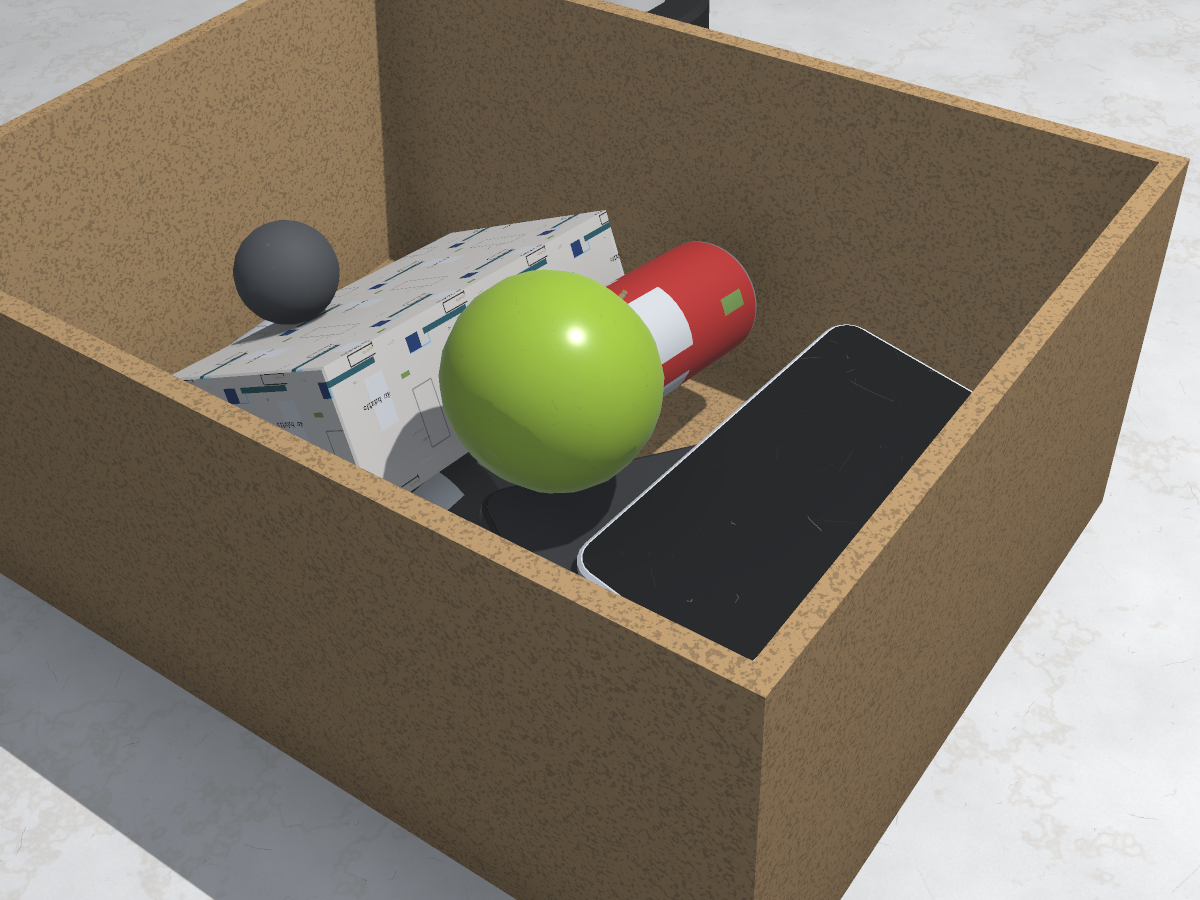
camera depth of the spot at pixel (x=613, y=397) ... 19.2 inches.
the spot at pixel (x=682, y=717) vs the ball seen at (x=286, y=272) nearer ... The spot at pixel (x=682, y=717).
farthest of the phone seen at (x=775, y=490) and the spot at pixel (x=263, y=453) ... The phone seen at (x=775, y=490).
